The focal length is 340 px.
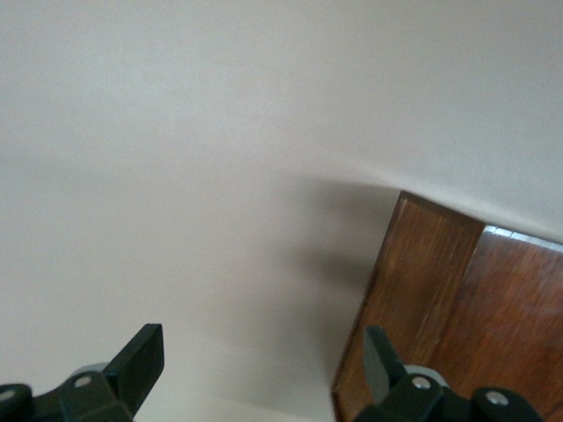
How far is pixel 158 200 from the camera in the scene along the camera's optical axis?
495 millimetres

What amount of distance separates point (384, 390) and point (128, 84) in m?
0.488

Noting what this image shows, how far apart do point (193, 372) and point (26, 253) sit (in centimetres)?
31.5

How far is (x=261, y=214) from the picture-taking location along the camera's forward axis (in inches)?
19.66

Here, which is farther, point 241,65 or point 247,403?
point 247,403

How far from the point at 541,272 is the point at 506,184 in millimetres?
241

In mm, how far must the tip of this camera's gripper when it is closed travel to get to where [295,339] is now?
400

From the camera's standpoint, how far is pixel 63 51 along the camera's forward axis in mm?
455

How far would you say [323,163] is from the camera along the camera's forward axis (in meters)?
0.485

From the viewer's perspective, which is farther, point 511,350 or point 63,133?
point 63,133

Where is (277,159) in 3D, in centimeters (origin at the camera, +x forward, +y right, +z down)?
(48.4, -1.0, -7.8)

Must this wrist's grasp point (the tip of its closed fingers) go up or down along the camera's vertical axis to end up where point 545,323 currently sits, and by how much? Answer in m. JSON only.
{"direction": "down", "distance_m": 0.035}

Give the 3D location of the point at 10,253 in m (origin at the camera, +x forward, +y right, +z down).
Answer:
(0.511, -0.414, 0.059)

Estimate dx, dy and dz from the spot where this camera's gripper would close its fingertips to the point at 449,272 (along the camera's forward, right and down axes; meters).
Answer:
(0.152, 0.165, -0.008)

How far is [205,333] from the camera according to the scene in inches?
21.16

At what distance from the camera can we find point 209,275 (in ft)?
1.700

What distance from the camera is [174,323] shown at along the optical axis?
0.534 meters

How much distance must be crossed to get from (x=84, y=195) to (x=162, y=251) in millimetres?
139

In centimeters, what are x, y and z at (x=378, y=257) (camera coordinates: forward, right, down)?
(50.6, 14.0, 6.3)

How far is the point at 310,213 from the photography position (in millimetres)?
499

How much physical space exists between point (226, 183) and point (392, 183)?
0.784ft

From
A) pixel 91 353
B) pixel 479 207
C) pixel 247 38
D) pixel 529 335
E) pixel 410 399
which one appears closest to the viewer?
pixel 410 399

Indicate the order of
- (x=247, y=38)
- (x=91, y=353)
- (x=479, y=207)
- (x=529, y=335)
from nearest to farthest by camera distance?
(x=529, y=335), (x=247, y=38), (x=479, y=207), (x=91, y=353)

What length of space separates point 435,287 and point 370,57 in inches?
12.26

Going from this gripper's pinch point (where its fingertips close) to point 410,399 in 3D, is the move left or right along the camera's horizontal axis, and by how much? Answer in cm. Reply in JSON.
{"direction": "right", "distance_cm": 4.6}

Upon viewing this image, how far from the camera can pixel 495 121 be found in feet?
1.551

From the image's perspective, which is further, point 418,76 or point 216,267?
point 216,267
